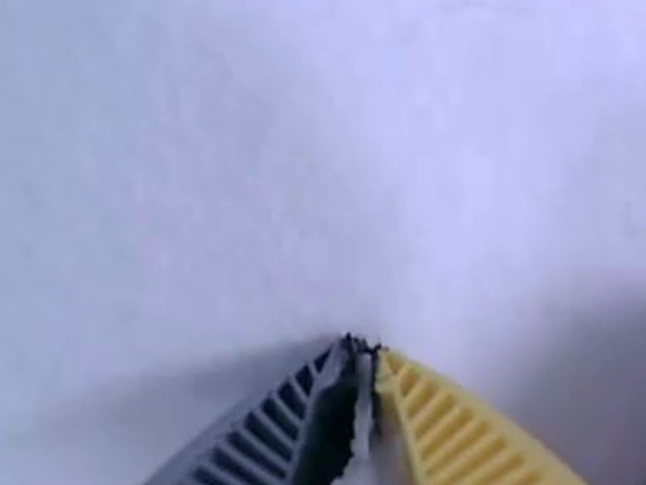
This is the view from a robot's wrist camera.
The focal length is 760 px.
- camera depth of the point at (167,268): 144mm
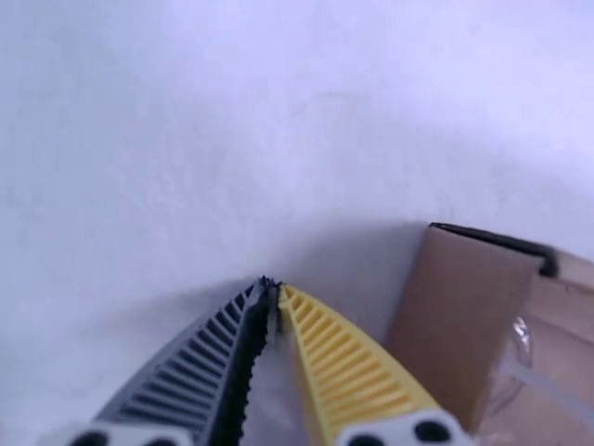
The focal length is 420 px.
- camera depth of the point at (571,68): 149mm
